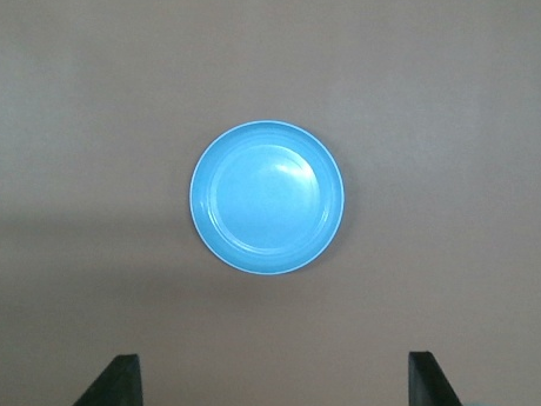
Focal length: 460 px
I'm teleoperating. How do I nudge the gripper in its own frame to get to the blue plate @ (266, 198)? Use millimeters.
37 mm to the left, 3 mm up, 440 mm forward

